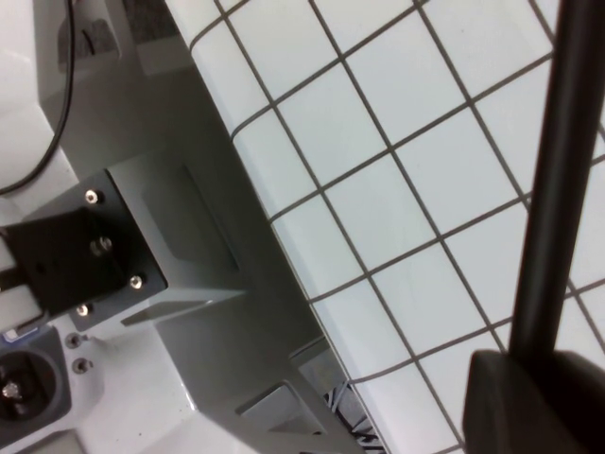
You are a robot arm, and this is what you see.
Q: Give the depth of the spot at <340, 111> relative to the camera. (Unit: mm)
A: 290
Q: depth of the spot at <364, 104>
(Unit: mm)
A: 286
Q: Checking: how far is the spot at <354, 176> from my camera right now (mm)?
A: 295
Q: Estimate the true distance between the spot at <430, 430> and the spot at <354, 176>. (Unit: mm)
A: 141
Q: From the camera, how far is the spot at <454, 379> (mm)?
A: 298
Q: At what distance from the camera does the spot at <430, 430> appear (mm)?
A: 308
Q: Estimate how far from the lens the spot at <445, 322> is. (Unit: mm)
A: 294
